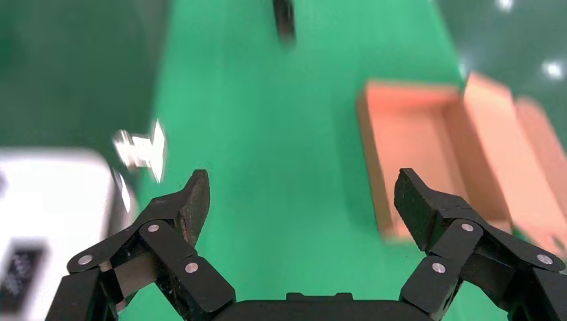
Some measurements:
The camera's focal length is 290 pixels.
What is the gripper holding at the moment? Nothing
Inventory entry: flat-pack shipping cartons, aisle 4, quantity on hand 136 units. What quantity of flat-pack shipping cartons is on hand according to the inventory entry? The entry lists 136 units on hand.
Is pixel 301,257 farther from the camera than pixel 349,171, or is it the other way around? pixel 349,171
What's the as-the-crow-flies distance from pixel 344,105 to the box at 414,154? 140 mm
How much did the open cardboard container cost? Can't tell from the photo
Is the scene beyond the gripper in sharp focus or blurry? Blurry
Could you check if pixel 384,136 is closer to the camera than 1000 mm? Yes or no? yes
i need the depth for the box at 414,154 478 mm
